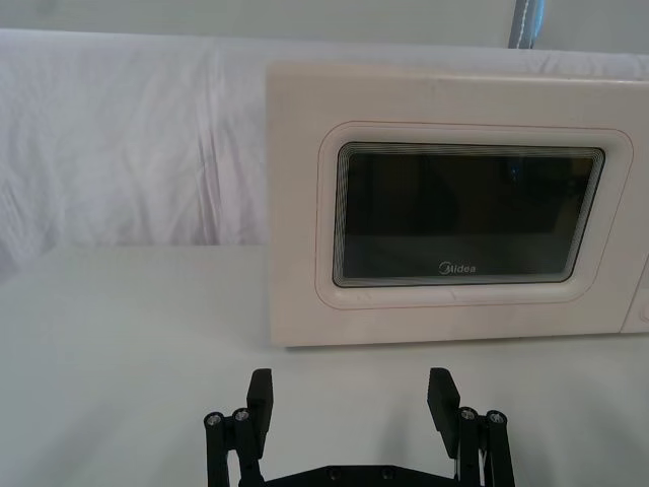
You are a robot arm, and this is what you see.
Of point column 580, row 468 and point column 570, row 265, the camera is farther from point column 570, row 265.
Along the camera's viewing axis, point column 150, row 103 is 61.4 cm out.
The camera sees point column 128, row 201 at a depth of 65.8 cm.
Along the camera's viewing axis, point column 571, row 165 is 33.5 cm out.
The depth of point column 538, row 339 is 41.1 cm.
